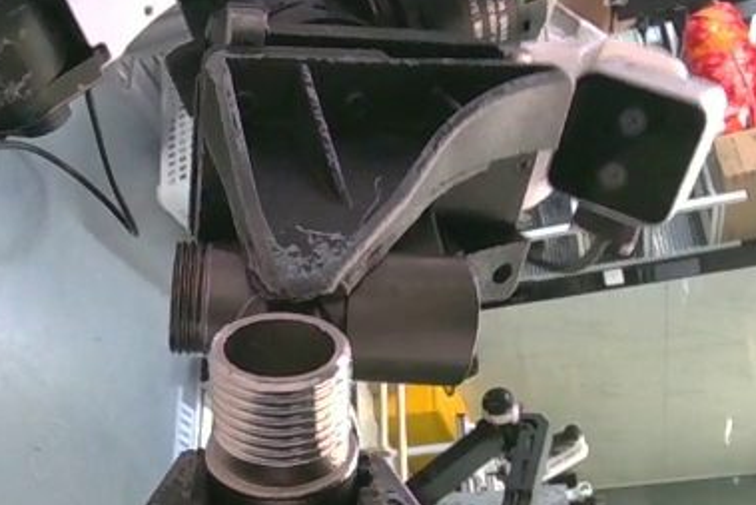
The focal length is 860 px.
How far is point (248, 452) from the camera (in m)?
0.119
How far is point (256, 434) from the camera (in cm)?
11.7
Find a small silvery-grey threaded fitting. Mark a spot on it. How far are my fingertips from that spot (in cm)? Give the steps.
Where the fingertips would meet: pixel (288, 467), depth ≈ 14.9 cm
Small silvery-grey threaded fitting: pixel (284, 442), depth ≈ 11.7 cm
Ahead = object depth − fingertip depth = 11.7 − 14.9 = -3.2 cm
Right of the fingertips ≈ 0.0 cm
Down from the fingertips ≈ -0.7 cm
Straight-line distance = √(ahead² + right² + down²) = √((-3.2)² + 0.0² + (-0.7)²) = 3.3 cm
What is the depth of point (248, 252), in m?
0.178
